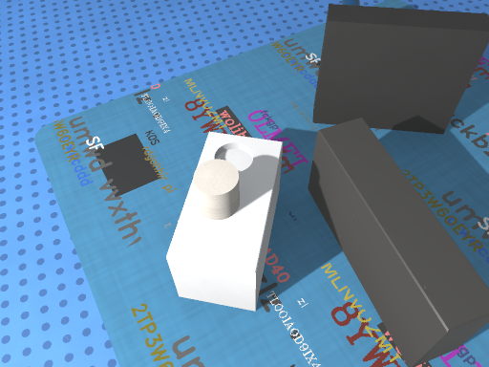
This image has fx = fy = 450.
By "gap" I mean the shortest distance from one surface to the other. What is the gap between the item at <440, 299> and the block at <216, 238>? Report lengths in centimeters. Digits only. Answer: 2
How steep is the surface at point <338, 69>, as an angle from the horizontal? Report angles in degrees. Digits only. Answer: 90
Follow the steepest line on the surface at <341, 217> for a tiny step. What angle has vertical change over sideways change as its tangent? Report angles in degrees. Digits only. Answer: 90
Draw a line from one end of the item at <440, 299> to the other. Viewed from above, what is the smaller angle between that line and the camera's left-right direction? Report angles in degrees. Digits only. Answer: 70
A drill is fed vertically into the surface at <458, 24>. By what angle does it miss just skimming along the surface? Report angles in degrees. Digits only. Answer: 89
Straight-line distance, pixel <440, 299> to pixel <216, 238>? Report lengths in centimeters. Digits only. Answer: 12
